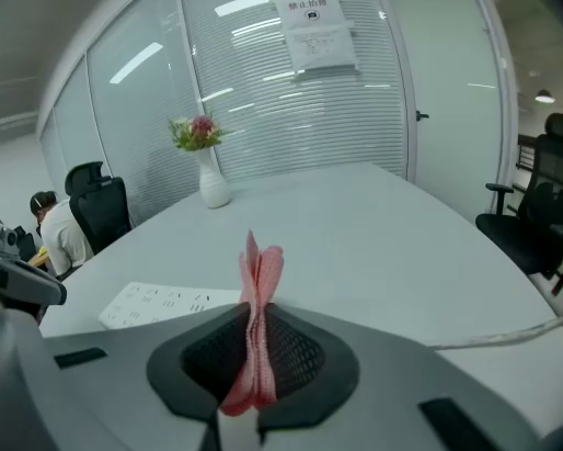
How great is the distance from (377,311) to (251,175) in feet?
2.987

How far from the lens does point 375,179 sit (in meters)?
0.528

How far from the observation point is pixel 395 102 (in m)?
0.677

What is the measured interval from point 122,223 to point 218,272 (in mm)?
1140

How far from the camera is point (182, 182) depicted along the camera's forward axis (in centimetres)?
101.4

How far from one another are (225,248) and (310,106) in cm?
82.7

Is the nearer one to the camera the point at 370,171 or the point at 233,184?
the point at 370,171

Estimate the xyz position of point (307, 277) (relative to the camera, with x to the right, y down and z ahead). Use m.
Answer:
(0.035, 0.068, 0.215)

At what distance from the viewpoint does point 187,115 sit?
80.0 cm

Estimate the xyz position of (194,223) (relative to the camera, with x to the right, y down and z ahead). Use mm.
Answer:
(-263, -6, 459)

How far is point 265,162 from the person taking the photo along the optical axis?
89.5 cm

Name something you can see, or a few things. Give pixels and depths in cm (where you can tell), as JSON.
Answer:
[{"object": "cloth", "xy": [259, 304], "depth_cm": 9.8}, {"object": "power strip", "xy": [168, 302], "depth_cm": 16.1}, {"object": "thin white cord", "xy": [495, 339]}]

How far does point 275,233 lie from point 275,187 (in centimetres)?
36.3

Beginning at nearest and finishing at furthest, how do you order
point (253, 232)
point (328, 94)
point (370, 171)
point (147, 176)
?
point (253, 232) < point (370, 171) < point (328, 94) < point (147, 176)

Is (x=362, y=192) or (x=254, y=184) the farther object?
(x=254, y=184)

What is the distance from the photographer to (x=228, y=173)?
94.9 centimetres

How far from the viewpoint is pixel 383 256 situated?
22.1cm

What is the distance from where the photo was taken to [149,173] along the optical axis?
3.290ft
